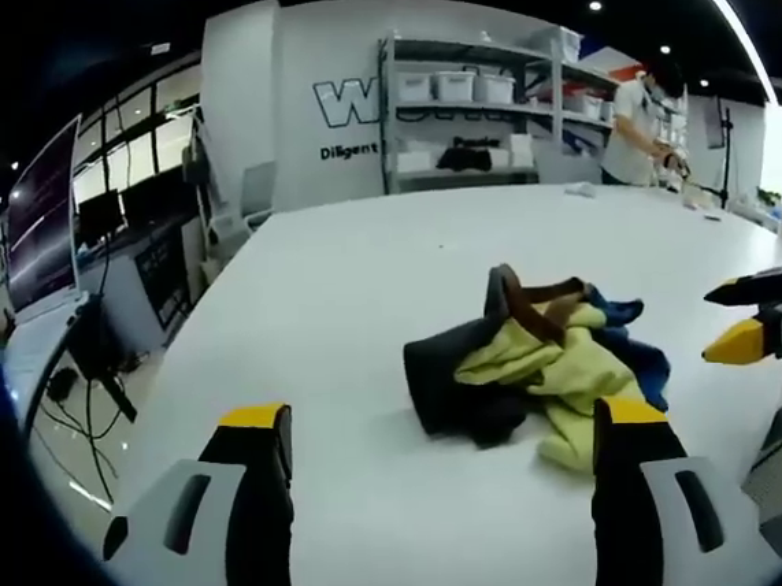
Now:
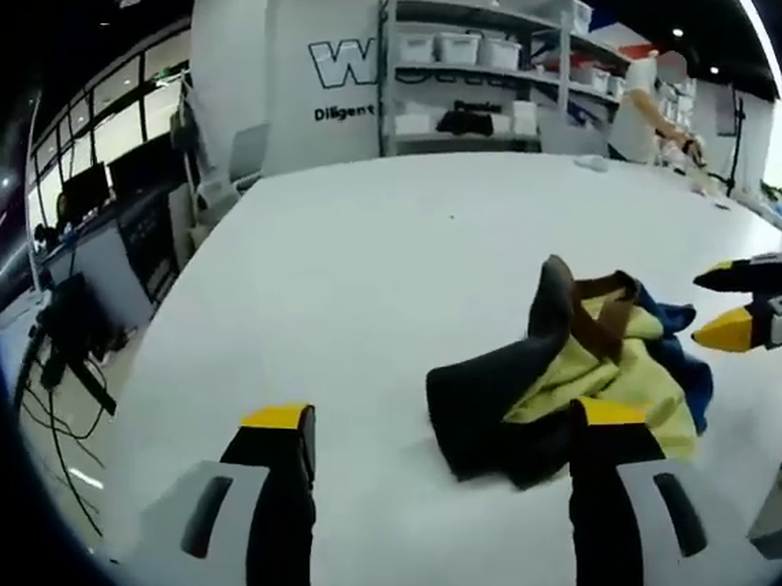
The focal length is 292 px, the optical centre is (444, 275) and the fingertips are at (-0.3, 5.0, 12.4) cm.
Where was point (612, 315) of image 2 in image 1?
[559, 309]
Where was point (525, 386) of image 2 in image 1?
[468, 352]
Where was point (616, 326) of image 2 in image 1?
[562, 317]
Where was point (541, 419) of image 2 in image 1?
[489, 383]
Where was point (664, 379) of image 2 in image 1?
[608, 359]
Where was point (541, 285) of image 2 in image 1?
[489, 284]
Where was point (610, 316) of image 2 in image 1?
[556, 311]
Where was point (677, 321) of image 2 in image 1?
[625, 313]
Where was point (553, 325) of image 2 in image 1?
[492, 309]
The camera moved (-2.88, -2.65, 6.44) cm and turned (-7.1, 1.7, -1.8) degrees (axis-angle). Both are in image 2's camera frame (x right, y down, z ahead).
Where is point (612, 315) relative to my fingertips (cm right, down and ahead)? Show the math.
In image 1: (559, 309)
Lens distortion: too large to triangulate
Depth ≈ 18.7 cm
Right of the camera ≈ 12.4 cm
Down from the camera ≈ 3.0 cm
From the fingertips = (right, down, depth) - fingertips = (12.4, 3.0, 18.7) - (-0.3, 5.0, 12.4) = (12.7, -2.0, 6.3) cm
Between the fingers? no
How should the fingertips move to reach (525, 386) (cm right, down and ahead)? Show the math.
In image 1: (468, 352)
Lens distortion: too large to triangulate
Depth ≈ 13.3 cm
Right of the camera ≈ 4.0 cm
Down from the camera ≈ 5.5 cm
From the fingertips = (right, down, depth) - fingertips = (4.0, 5.5, 13.3) - (-0.3, 5.0, 12.4) = (4.3, 0.5, 0.9) cm
Between the fingers? maybe
